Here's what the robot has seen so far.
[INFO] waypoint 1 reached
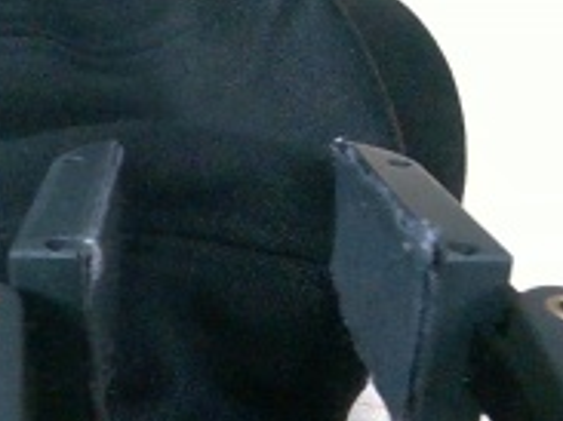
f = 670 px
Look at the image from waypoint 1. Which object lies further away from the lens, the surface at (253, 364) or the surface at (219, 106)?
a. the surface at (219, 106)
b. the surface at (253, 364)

a.

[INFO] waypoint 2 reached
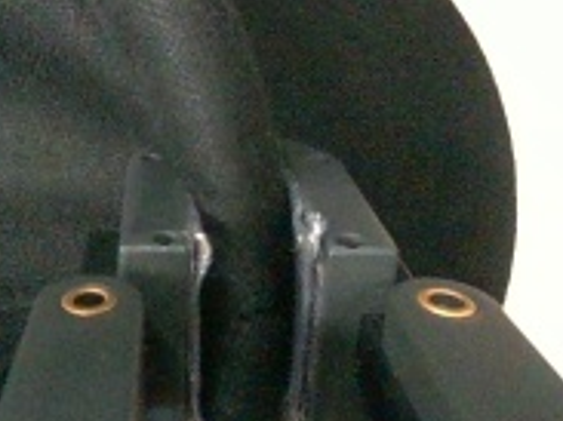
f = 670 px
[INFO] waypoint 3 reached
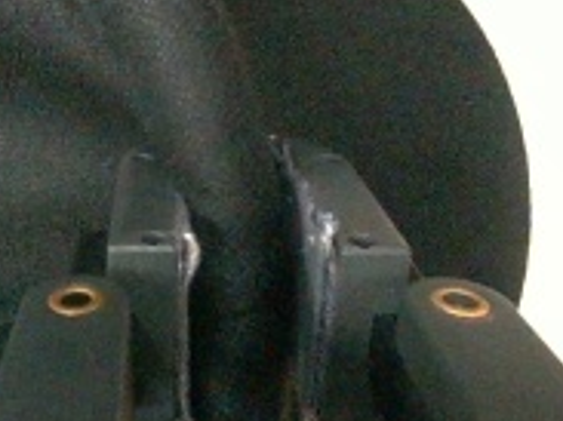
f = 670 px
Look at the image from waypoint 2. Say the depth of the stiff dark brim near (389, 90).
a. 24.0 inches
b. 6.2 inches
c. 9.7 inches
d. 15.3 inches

b.

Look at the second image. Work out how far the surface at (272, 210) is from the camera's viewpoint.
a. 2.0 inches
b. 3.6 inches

b.

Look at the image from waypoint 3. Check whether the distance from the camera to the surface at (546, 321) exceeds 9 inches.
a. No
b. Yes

b.

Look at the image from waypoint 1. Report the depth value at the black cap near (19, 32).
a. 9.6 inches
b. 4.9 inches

b.

